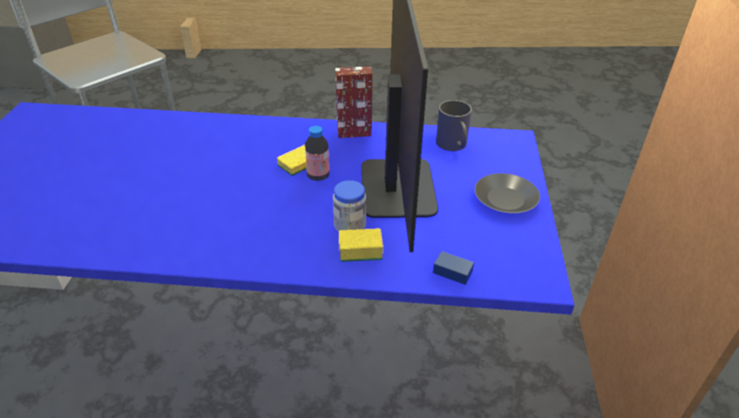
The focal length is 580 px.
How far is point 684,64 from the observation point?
1.37 m

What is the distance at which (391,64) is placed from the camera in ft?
4.77

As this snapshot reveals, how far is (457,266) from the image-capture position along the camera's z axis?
44.67 inches

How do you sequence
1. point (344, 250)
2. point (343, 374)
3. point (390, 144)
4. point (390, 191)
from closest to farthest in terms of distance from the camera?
point (344, 250) < point (390, 144) < point (390, 191) < point (343, 374)

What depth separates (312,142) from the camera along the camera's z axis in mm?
1334

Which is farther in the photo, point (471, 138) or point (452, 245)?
point (471, 138)

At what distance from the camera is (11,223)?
1.26 metres

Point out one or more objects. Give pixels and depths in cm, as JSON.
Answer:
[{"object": "jar", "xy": [349, 205], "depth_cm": 119.0}, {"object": "box", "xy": [354, 102], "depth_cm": 147.4}, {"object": "block", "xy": [453, 267], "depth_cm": 113.3}, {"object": "sponge", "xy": [293, 161], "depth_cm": 140.9}]

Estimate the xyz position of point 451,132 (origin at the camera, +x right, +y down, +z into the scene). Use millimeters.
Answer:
(207, -192, 1460)

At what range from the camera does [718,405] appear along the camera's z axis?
5.882 ft

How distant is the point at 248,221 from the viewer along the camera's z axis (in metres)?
1.28

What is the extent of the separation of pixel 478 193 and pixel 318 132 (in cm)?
39.3

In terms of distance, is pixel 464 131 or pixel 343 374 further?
pixel 343 374

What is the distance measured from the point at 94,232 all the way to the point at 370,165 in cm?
64.1

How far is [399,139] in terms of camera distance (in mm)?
1262

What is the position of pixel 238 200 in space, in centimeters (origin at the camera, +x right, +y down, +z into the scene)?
(-30.1, -1.9, 133.1)

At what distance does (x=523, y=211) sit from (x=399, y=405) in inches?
32.31

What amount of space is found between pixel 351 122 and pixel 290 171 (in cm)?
22.7
